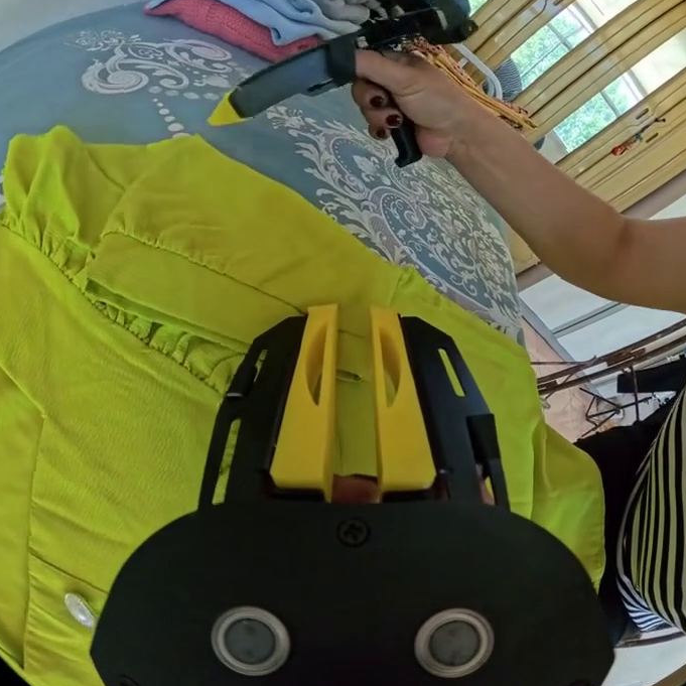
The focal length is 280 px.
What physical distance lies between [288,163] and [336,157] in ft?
0.28

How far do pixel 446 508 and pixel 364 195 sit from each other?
34.9 centimetres

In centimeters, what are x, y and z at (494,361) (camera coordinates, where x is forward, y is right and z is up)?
(33.2, 19.3, -2.6)

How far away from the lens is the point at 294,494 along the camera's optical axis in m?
0.07

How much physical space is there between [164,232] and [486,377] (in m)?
0.35

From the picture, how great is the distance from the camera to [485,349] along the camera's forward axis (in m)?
0.33

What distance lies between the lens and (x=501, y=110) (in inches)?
21.23

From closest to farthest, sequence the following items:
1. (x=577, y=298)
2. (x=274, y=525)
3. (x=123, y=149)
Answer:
(x=274, y=525) → (x=123, y=149) → (x=577, y=298)

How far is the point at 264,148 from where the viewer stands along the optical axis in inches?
10.36

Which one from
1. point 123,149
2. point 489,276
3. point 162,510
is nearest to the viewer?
point 162,510

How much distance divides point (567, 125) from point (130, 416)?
185.5 centimetres

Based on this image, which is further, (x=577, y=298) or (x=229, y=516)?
(x=577, y=298)

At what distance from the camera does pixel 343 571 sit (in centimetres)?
4.4

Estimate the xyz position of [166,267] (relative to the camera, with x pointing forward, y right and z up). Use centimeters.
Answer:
(15.9, -11.5, 4.7)

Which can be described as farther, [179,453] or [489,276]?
[489,276]

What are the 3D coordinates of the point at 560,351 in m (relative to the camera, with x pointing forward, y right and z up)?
(2.147, 1.998, -0.113)

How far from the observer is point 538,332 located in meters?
2.03

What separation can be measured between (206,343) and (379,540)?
0.16 meters

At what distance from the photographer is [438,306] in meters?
0.31

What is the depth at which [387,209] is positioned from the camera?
34.0cm

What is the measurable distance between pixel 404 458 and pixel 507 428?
0.30m

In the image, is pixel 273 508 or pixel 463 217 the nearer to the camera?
pixel 273 508

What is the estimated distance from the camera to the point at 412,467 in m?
0.07
